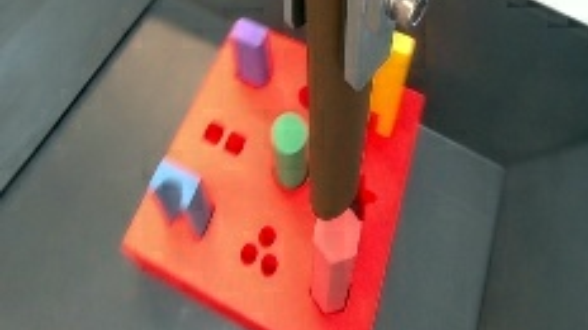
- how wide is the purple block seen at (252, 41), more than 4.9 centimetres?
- nope
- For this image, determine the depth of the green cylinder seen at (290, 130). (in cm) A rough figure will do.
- 35 centimetres
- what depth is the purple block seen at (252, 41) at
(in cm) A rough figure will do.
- 40 centimetres
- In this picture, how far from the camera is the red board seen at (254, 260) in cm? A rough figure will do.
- 37 centimetres
